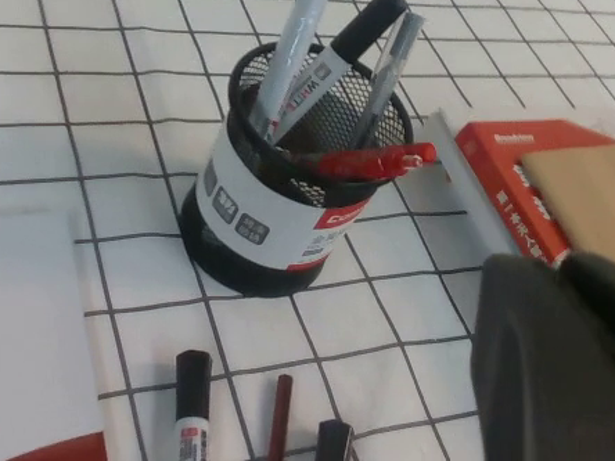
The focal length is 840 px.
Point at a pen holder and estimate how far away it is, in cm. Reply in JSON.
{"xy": [263, 219], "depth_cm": 38.1}
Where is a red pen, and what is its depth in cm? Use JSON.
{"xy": [380, 162], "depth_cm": 36.4}
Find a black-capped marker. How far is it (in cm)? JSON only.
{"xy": [195, 363], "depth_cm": 37.5}
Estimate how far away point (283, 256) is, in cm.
39.6
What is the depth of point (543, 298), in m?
0.097
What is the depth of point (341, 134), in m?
0.413
